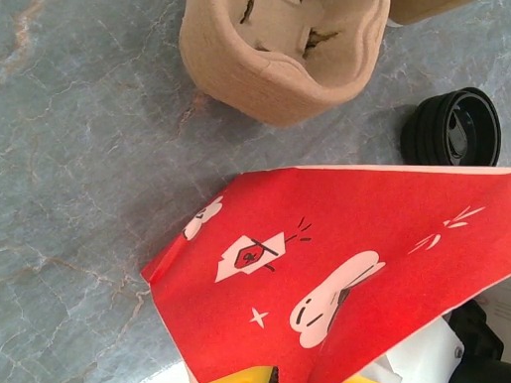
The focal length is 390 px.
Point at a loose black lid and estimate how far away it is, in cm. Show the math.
Location: (452, 126)
Edge pixels: (403, 127), (499, 127)
Size in pixels = 499 - 403 = 96 px
Real size ≈ 9.4 cm
Distance = focal length * real size / size in pixels = 390 * 9.4 / 96 = 38.2 cm
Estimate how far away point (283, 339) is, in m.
0.121
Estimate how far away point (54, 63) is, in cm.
24.6
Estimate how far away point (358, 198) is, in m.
0.147
